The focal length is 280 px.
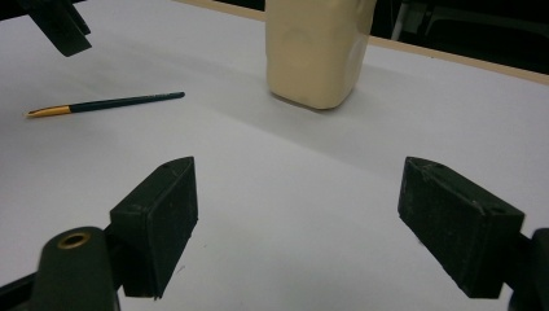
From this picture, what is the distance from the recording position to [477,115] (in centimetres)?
28.2

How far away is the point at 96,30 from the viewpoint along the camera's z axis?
42.9 cm

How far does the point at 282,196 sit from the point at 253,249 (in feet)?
0.152

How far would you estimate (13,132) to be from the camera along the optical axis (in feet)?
0.829

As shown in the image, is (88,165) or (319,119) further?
(319,119)

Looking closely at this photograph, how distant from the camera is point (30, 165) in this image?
22.4cm

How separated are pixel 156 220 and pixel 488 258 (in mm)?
78

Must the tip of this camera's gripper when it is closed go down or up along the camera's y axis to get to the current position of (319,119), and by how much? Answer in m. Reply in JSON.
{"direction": "up", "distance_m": 0.041}

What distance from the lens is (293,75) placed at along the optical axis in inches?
10.42

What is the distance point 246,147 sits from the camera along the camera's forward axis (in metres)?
0.245

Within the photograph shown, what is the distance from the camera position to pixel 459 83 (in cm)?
32.9

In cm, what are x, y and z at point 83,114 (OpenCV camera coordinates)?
(-18.7, -4.0, 27.4)

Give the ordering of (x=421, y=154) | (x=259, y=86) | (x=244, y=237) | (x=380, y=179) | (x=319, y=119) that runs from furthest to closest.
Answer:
(x=259, y=86)
(x=319, y=119)
(x=421, y=154)
(x=380, y=179)
(x=244, y=237)

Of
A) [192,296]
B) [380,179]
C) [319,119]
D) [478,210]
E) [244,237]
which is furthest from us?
[319,119]

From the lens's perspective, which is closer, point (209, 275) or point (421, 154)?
point (209, 275)

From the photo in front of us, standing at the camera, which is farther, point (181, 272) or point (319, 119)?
point (319, 119)

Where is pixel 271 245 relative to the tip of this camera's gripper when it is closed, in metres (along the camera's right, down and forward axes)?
(-0.011, 0.051, 0.066)

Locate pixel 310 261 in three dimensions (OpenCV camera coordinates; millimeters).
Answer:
(22, 65, 171)

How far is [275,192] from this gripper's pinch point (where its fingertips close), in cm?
9.9

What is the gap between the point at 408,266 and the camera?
170 mm

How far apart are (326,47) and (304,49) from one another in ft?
0.066

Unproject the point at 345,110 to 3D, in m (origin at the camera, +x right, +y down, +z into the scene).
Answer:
(0.072, -0.045, 0.285)

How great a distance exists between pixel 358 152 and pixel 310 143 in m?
0.042

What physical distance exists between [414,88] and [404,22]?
139.9cm

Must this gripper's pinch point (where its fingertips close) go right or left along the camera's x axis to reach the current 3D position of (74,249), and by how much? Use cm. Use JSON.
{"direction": "left", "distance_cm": 5.0}

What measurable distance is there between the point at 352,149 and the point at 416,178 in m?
0.159

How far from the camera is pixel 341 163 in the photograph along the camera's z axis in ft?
0.758
